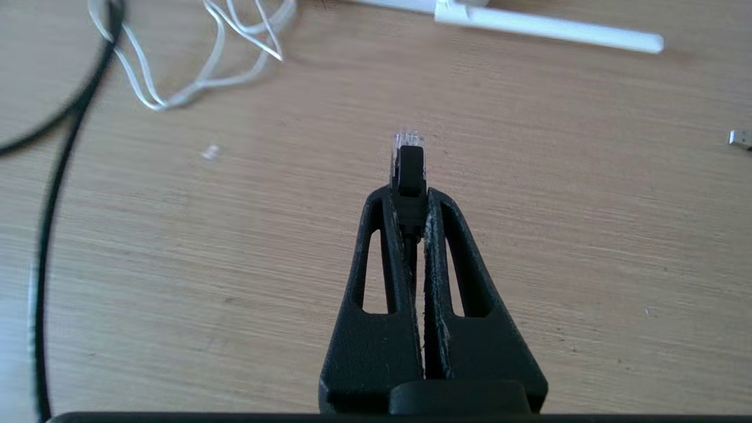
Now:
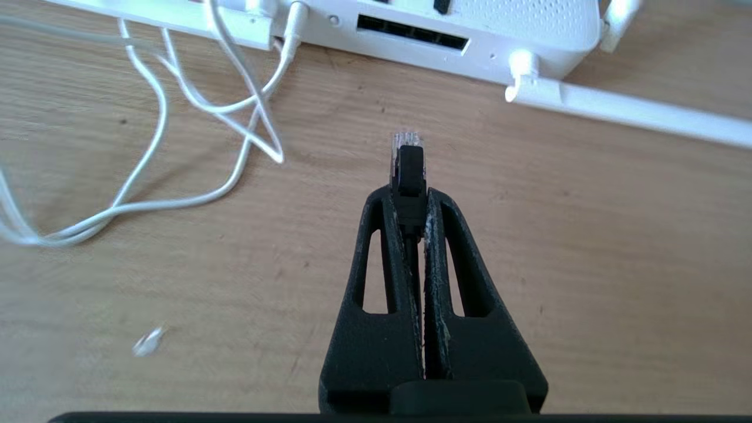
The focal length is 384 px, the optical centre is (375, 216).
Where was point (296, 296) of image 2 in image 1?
[289, 136]
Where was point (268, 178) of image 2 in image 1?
[278, 73]
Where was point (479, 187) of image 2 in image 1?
[413, 80]
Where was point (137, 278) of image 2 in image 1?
[203, 123]
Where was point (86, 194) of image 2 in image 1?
[179, 80]
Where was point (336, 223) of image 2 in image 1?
[317, 98]
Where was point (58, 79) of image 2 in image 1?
[167, 20]
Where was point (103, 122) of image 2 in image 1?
[189, 42]
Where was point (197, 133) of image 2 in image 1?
[240, 48]
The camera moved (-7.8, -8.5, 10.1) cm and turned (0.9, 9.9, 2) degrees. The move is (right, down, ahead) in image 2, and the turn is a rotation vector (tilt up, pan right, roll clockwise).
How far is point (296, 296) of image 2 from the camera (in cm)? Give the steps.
In image 1: (289, 136)
Lens distortion: small
Corrected for the turn = (289, 136) rotated by (-0.9, -9.9, -2) degrees = (213, 142)
Shift in y = 142 - 296 = -154 px
Pixels from centre = 142 - 216 = -74 px
Depth = (focal length × move down - pixels from centre × move ahead) / shift = (384 × (-8.5) - (-74) × 10.1) / (-154) = (-3264 - (-747.4)) / (-154) = -2516.6 / (-154) = 16.3 cm
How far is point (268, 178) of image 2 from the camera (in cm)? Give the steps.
In image 1: (278, 73)
Lens distortion: small
Corrected for the turn = (278, 73) rotated by (-0.9, -9.9, -2) degrees = (199, 76)
Shift in y = 76 - 178 = -102 px
Pixels from centre = 76 - 216 = -140 px
Depth = (focal length × move down - pixels from centre × move ahead) / shift = (384 × (-8.5) - (-140) × 10.1) / (-102) = (-3264 - (-1414)) / (-102) = -1850 / (-102) = 18.1 cm
